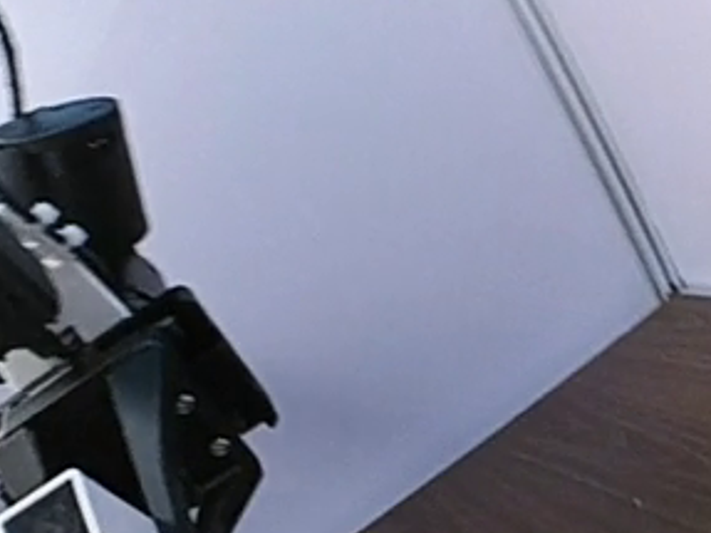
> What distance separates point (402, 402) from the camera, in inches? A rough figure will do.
Roughly 37 in
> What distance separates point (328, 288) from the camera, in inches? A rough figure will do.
Roughly 36 in
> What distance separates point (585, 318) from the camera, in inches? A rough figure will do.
Roughly 39 in
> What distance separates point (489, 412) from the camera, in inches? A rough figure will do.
Roughly 38 in
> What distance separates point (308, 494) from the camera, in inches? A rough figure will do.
Roughly 35 in
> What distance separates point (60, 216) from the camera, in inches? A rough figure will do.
Roughly 13 in
